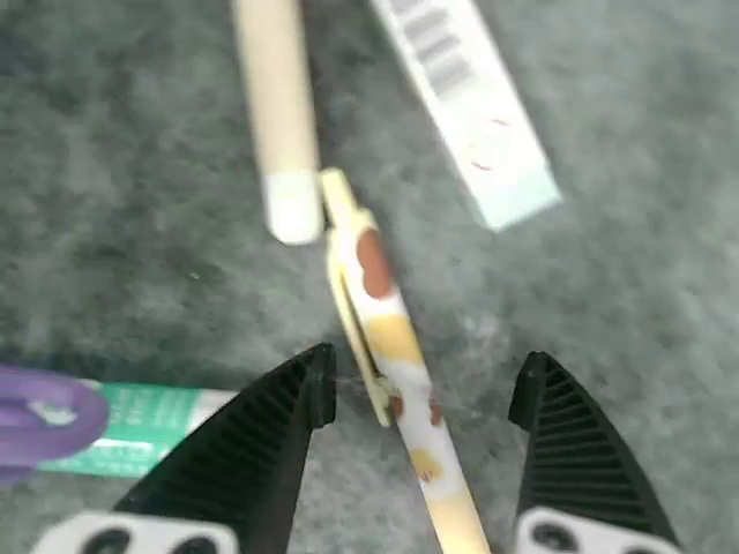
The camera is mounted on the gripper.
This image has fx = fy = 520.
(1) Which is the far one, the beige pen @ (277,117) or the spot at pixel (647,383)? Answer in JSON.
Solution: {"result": "spot at pixel (647,383)"}
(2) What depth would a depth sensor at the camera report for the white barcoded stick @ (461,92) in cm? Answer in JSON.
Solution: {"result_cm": 10.6}
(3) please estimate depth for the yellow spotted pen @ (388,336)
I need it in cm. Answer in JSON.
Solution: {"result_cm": 11.7}
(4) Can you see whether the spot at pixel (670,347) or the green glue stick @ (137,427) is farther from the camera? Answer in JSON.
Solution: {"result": "spot at pixel (670,347)"}
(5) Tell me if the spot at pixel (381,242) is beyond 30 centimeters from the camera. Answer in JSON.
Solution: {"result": false}
